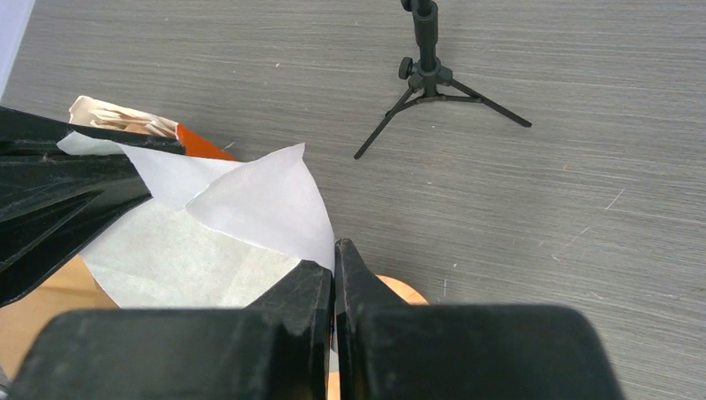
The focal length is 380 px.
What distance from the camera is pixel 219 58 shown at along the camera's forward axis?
513mm

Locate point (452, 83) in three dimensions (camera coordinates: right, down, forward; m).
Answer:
(0.099, -0.115, 0.383)

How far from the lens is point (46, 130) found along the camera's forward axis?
4.22 inches

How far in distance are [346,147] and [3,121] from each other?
364 millimetres

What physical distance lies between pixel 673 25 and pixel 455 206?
11.22 inches

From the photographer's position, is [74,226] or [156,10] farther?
[156,10]

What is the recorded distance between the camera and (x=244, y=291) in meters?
0.15

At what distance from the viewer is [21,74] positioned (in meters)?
0.59

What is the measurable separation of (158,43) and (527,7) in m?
0.49

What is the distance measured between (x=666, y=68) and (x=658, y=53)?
1.8 centimetres

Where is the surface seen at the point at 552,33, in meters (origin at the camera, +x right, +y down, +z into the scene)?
(0.217, -0.182, 0.422)

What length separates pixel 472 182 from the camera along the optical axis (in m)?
0.41

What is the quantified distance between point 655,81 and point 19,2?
923mm

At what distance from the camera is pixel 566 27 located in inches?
16.52

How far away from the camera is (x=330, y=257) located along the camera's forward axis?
0.12 meters

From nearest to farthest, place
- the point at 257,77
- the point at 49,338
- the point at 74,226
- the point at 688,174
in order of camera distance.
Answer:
the point at 49,338 < the point at 74,226 < the point at 688,174 < the point at 257,77

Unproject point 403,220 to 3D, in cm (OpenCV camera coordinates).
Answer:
(5.4, 2.2, 42.1)

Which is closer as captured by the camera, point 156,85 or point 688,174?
point 688,174

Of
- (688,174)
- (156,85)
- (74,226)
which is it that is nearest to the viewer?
(74,226)

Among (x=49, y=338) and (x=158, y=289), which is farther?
(x=158, y=289)

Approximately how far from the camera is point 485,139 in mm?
417

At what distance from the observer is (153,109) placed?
1.711ft

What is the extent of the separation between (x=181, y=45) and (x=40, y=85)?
0.25 meters
